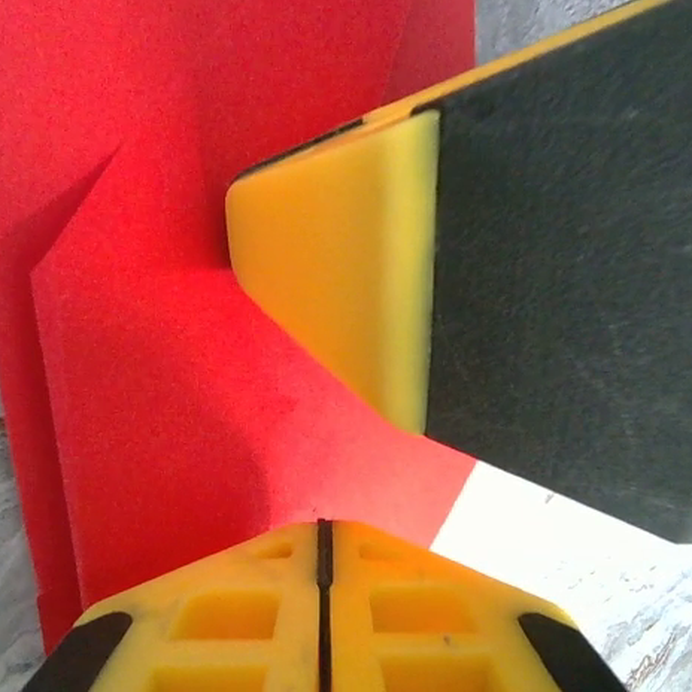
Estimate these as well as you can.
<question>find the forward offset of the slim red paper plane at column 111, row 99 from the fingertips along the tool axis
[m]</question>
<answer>0.012 meters</answer>
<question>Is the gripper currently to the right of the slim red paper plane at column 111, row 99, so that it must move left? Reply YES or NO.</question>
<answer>YES</answer>
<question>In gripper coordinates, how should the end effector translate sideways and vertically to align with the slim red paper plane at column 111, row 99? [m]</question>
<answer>left: 0.028 meters; up: 0.067 meters</answer>
